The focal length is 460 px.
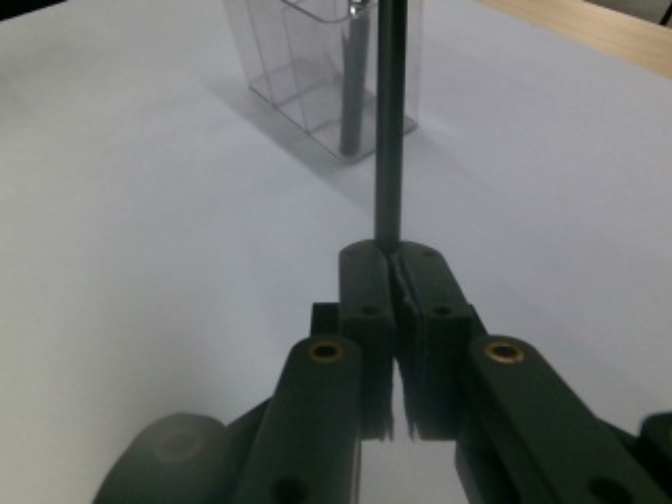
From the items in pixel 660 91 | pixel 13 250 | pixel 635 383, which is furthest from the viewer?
pixel 660 91

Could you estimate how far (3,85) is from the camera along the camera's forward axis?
1.250 feet

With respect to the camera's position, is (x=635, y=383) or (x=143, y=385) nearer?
(x=635, y=383)

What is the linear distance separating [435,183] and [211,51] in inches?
9.39

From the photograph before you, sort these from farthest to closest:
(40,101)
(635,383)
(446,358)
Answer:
1. (40,101)
2. (635,383)
3. (446,358)

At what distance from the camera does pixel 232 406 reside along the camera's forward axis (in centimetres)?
18.8

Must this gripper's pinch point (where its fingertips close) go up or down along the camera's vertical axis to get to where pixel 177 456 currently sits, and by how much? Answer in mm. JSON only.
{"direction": "down", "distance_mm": 18}

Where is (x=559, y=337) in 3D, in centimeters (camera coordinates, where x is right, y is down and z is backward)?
(9.3, 3.6, -18.8)

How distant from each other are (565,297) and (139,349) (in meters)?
0.193

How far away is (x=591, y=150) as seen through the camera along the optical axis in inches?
10.00

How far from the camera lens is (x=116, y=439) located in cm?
18.5

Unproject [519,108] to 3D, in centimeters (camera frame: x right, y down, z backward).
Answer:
(11.6, -9.1, -28.4)

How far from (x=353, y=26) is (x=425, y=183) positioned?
90 millimetres

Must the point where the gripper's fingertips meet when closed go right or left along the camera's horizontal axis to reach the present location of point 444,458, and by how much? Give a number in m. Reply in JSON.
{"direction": "right", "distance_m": 0.028}

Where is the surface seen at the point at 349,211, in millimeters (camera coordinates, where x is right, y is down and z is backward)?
(8, -22, -247)

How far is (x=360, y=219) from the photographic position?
0.796ft

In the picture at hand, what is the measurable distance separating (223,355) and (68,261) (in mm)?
113

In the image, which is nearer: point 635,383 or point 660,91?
point 635,383

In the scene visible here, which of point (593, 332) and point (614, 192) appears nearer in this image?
point (593, 332)

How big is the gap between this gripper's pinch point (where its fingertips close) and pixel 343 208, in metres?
0.140

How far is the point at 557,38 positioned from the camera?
0.329 meters

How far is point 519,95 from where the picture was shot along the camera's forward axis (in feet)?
0.958

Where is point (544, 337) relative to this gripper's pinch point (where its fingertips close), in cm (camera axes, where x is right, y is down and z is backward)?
(7.6, 2.9, -7.7)

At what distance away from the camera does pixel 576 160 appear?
0.821 ft

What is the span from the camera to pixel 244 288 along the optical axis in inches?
8.81

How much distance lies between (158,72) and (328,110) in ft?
0.630

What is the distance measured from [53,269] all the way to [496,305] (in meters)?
0.227
